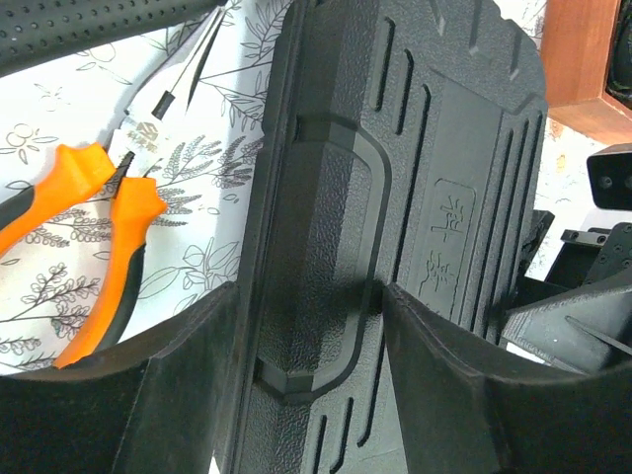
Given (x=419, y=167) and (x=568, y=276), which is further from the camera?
(x=568, y=276)

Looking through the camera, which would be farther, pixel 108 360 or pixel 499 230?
pixel 499 230

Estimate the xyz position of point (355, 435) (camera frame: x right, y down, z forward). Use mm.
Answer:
(14, 74, 146)

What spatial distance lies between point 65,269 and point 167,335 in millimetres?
79

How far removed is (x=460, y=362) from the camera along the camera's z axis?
74 millimetres

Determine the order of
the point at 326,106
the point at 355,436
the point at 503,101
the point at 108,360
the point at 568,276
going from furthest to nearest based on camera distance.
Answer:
the point at 568,276 > the point at 503,101 > the point at 355,436 > the point at 326,106 > the point at 108,360

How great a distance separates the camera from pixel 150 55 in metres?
0.150

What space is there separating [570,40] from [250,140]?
0.892 feet

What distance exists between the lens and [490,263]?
184mm

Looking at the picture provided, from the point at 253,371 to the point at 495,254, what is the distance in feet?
0.415

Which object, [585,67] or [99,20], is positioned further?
[585,67]

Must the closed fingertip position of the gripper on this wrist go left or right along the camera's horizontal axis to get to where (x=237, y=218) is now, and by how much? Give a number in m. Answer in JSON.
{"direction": "left", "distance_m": 0.034}

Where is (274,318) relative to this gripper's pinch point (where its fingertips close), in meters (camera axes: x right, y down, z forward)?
(-0.011, 0.007, -0.020)

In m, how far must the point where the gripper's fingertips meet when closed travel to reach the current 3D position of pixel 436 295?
0.057

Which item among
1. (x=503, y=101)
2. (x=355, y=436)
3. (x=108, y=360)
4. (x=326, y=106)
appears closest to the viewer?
(x=108, y=360)

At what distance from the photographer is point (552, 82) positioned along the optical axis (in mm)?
300

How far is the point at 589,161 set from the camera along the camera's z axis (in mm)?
270

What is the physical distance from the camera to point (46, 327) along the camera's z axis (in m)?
0.142

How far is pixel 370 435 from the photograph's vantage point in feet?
0.500

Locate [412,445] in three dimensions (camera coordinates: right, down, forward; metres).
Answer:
(0.026, 0.056, 0.104)

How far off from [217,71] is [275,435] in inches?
5.77

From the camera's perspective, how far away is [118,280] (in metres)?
0.142

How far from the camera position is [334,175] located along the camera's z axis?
12.6 cm

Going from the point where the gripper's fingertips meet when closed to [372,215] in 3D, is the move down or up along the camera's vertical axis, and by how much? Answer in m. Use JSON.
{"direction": "up", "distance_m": 0.028}

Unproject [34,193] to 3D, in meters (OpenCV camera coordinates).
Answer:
(-0.092, -0.016, 0.123)

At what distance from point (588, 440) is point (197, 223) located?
0.155 meters
